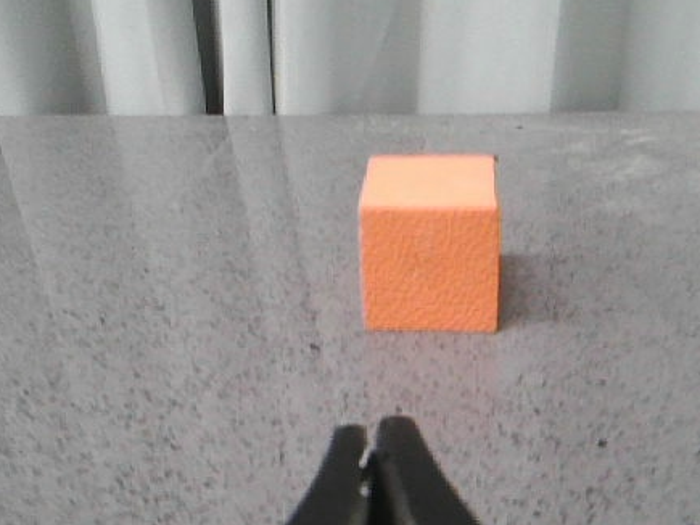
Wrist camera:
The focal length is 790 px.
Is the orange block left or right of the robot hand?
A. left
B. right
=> B
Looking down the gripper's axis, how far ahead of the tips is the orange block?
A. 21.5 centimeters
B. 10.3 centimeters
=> A
